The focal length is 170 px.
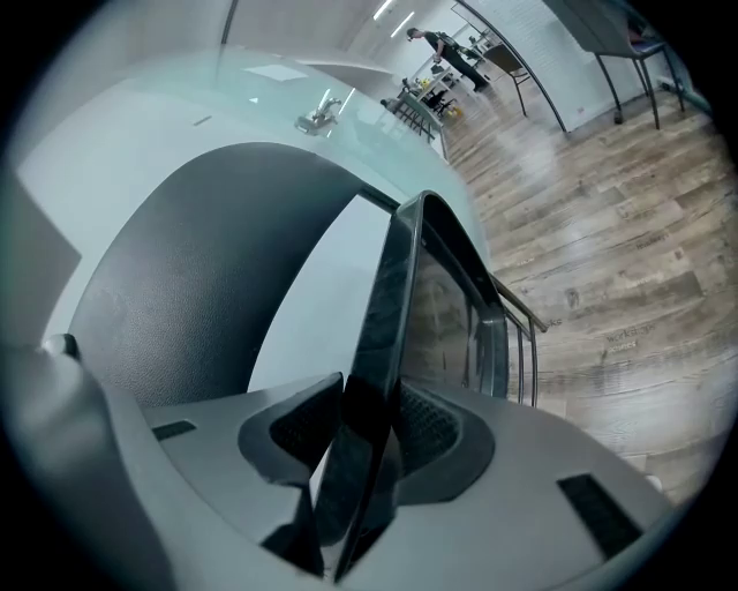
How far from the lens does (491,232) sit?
888 mm

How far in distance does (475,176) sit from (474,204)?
431mm

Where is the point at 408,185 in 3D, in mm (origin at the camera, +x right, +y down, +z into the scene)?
(187, -502, 730)

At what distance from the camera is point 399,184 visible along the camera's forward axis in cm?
69.4

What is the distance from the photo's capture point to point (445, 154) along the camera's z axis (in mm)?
1847

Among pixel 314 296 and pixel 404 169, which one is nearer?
pixel 314 296

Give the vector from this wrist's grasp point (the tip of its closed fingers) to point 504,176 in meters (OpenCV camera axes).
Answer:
(0.973, -0.883, 0.807)

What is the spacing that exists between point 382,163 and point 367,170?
102mm

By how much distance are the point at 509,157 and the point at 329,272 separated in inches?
63.48

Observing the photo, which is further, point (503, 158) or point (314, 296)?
point (503, 158)

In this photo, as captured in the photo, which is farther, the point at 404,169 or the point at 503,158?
the point at 503,158

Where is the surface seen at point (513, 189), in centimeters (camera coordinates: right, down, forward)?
(92.1, -65.2, 82.0)

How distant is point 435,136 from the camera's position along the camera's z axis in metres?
2.33

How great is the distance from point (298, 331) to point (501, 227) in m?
1.14

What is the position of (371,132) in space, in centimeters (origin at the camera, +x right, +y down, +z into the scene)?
(1.5, -80.4, 69.1)

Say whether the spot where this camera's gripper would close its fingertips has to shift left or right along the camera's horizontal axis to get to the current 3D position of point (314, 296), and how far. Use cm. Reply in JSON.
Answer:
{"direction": "left", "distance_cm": 10.5}

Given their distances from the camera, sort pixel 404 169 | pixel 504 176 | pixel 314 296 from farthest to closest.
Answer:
pixel 504 176
pixel 404 169
pixel 314 296

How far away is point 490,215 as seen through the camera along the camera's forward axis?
936mm

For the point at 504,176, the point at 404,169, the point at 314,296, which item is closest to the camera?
the point at 314,296

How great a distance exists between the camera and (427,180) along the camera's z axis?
2.658 feet

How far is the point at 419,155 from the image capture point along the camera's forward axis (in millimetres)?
847

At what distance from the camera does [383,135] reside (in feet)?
2.39

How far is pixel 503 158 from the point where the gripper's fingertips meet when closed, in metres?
1.75

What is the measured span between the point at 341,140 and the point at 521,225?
3.236ft

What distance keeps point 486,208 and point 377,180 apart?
0.84 metres

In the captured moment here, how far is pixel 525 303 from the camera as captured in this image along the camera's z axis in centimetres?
59.9
